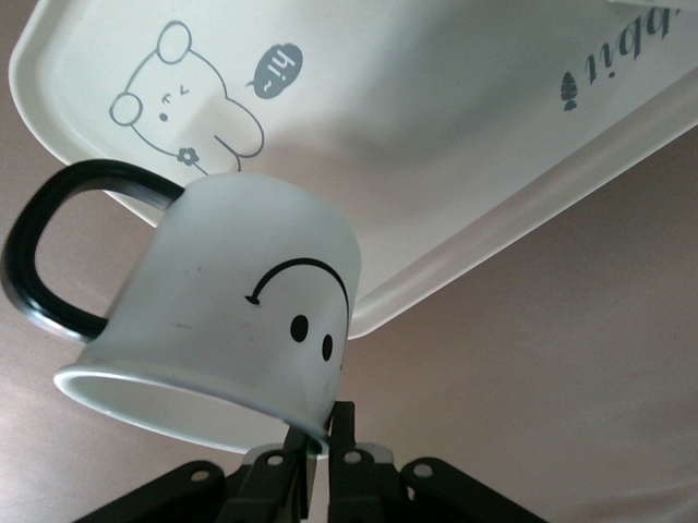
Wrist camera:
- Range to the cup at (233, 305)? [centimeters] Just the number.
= 11.9
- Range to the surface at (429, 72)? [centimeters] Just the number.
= 18.5
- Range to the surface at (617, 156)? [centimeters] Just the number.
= 19.9
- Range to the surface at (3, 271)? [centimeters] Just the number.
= 10.9
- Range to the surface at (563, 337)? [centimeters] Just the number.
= 28.2
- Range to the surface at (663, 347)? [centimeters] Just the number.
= 28.5
